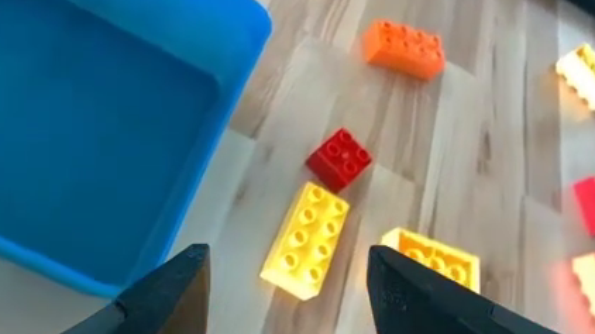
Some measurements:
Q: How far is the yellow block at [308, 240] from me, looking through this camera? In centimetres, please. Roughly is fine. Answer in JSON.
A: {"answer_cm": 27}
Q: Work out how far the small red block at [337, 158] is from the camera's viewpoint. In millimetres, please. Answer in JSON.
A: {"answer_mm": 306}
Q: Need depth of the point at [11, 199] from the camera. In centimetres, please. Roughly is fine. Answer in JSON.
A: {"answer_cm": 23}
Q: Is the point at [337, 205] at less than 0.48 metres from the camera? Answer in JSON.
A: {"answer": true}
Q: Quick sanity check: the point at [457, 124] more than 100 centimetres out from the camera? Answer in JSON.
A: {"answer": false}
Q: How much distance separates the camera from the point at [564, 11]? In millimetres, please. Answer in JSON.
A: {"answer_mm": 556}
